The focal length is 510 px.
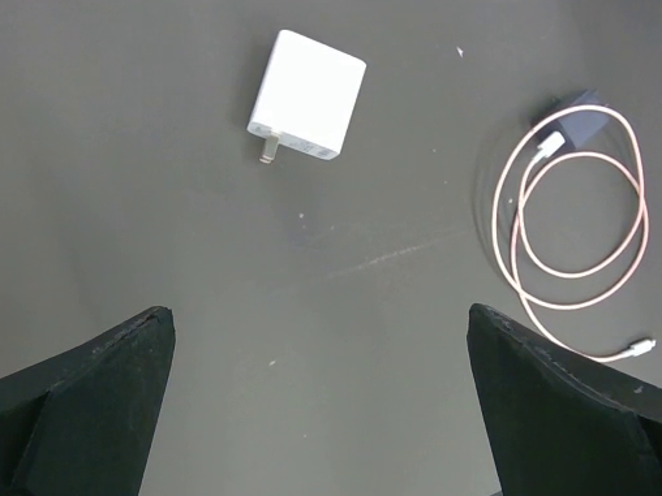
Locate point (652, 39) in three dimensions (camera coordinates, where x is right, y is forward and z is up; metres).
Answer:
(0.241, 0.387, 0.156)

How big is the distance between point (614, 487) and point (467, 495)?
12.32 inches

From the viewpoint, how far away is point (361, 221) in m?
0.33

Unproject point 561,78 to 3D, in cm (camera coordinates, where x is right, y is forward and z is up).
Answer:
(16.4, 36.6, 12.1)

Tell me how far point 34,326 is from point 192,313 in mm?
86

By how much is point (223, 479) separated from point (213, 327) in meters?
0.09

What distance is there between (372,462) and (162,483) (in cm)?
13.2

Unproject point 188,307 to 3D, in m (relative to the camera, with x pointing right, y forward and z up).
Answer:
(-0.085, 0.299, -0.036)

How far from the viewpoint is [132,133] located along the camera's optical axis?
11.41 inches

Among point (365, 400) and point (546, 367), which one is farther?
point (365, 400)

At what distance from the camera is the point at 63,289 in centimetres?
28.1

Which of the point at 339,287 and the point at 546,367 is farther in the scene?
the point at 339,287

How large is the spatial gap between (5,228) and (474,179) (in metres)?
0.29

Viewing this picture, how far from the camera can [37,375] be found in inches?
3.63

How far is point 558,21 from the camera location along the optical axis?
365 millimetres

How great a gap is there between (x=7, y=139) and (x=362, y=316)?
0.23 meters

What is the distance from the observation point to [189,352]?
0.30 metres

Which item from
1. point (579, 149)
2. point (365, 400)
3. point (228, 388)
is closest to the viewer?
point (228, 388)

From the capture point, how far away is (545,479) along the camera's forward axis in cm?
9.7

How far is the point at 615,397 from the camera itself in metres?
0.08

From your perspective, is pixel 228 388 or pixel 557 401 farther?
pixel 228 388

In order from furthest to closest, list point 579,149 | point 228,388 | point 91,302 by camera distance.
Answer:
point 579,149
point 228,388
point 91,302

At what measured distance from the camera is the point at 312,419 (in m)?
0.32
